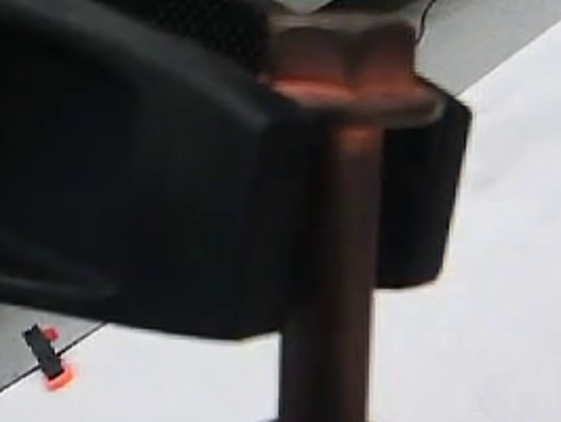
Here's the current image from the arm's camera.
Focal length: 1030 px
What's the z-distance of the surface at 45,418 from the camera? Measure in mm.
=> 597 mm.
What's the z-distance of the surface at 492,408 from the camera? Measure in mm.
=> 464 mm.
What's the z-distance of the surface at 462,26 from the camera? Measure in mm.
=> 2163 mm.
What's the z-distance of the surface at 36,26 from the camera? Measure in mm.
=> 100 mm.
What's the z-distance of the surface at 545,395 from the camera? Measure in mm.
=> 457 mm.
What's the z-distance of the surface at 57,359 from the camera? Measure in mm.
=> 633 mm.
